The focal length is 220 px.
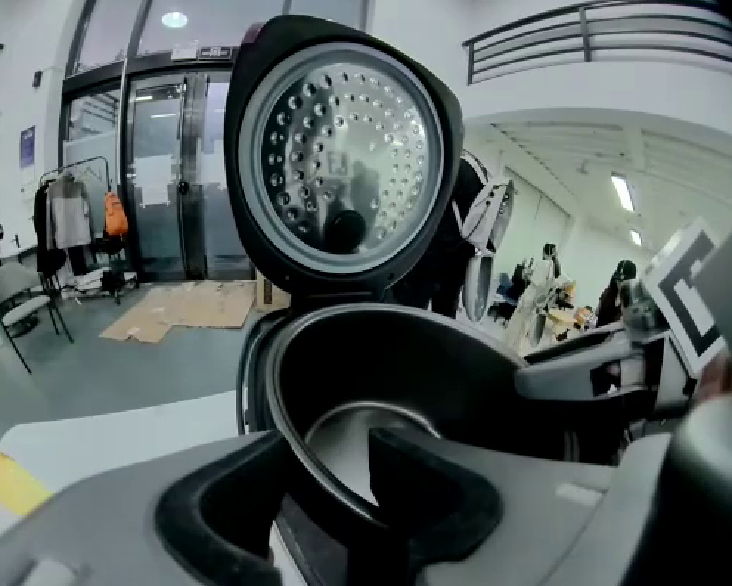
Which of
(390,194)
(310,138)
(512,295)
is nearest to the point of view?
(310,138)

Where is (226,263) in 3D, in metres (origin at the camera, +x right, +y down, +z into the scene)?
(-1.663, -0.400, 2.371)

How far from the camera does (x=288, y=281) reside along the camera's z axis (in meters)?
0.213

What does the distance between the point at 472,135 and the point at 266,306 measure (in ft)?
11.032

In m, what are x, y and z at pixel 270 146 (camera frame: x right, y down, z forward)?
(-0.075, -0.126, 0.162)

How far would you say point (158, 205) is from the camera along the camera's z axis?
1.761 metres

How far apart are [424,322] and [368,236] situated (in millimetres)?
125

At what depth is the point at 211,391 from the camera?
0.996 metres

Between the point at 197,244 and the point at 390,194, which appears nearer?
the point at 390,194

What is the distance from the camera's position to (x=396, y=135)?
22.0 centimetres

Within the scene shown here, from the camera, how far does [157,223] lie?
1814 mm

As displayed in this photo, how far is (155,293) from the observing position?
1.778 meters

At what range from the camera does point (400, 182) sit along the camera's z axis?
250 millimetres

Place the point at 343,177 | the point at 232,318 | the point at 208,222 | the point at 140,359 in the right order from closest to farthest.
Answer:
the point at 343,177
the point at 140,359
the point at 232,318
the point at 208,222

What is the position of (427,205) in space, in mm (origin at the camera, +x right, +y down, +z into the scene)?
(77, -108, 272)

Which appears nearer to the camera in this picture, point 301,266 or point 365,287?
point 301,266

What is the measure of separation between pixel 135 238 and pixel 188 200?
31.98 inches

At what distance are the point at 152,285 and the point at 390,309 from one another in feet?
9.890

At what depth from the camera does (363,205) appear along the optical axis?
0.780ft

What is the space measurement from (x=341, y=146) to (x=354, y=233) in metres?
0.089

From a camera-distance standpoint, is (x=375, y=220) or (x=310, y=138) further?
(x=375, y=220)

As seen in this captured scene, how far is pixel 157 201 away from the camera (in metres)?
1.736

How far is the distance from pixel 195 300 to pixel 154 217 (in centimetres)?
114.3
